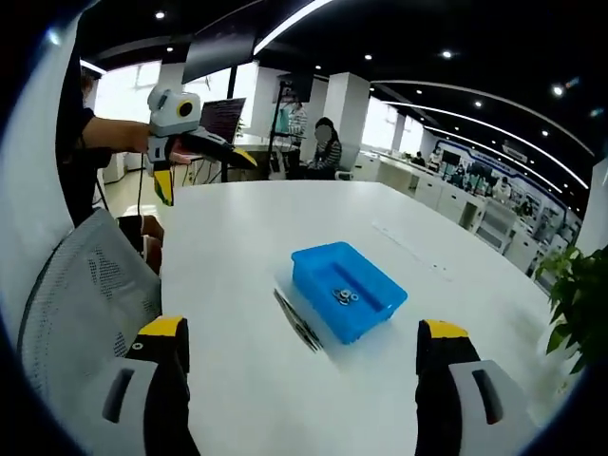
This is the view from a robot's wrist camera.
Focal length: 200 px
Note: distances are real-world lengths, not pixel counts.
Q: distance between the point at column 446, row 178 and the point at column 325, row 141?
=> Roughly 417 cm
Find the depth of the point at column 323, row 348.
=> Roughly 23 cm
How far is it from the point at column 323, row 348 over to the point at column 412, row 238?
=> Roughly 49 cm
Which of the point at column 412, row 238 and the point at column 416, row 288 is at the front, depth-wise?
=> The point at column 416, row 288
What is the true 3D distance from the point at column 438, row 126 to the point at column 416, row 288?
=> Roughly 709 cm
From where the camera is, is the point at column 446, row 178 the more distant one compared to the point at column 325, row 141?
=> Yes
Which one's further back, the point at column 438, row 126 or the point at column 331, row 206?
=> The point at column 438, row 126
